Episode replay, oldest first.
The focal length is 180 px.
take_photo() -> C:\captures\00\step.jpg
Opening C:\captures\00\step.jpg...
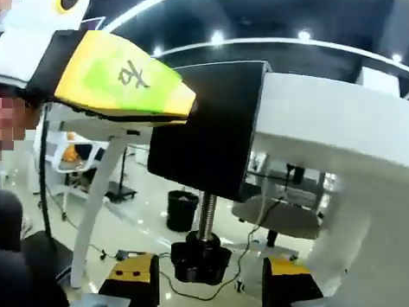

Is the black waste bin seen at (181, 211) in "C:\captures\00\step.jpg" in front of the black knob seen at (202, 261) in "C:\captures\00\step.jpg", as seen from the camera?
no
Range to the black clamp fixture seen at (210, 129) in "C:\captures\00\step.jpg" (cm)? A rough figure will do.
approximately 7 cm
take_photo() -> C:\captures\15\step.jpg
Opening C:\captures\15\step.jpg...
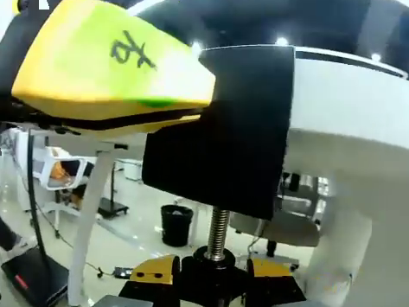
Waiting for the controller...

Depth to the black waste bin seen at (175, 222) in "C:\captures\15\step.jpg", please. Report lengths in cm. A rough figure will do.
approximately 129 cm
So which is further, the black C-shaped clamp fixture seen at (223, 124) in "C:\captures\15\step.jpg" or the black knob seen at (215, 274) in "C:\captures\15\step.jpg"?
the black knob
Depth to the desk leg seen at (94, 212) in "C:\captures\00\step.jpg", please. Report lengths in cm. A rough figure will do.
approximately 56 cm
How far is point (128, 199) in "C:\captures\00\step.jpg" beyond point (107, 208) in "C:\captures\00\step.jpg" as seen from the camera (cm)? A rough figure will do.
approximately 36 cm
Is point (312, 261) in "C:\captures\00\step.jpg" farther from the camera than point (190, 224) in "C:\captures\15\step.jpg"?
no
